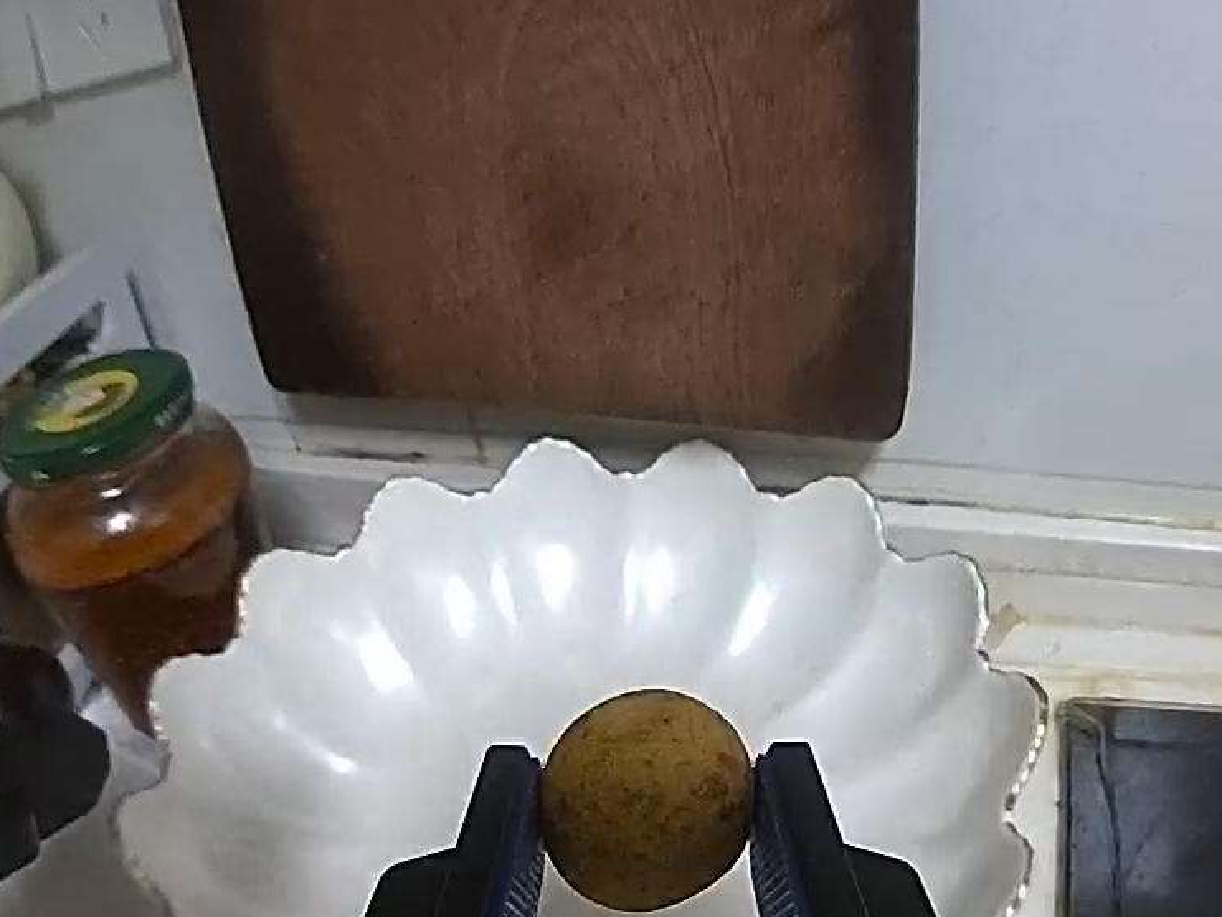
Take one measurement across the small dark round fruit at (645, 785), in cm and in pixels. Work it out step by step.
Real size ≈ 2.6 cm
Opposite edges: (645, 691), (645, 911)
Size in pixels = 911 - 691 = 220 px
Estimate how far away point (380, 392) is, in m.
0.405
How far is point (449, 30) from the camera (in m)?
0.308
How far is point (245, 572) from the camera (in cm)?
36.4
